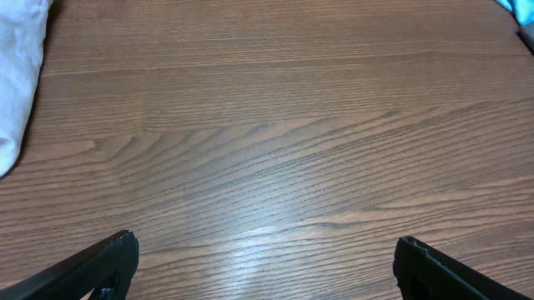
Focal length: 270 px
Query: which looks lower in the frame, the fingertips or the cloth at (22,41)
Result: The fingertips are lower in the frame.
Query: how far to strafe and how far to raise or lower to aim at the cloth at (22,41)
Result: Move 244 mm left and 52 mm up.
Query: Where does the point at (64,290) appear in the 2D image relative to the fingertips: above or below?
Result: In the 2D image, the point at (64,290) is below the fingertips.
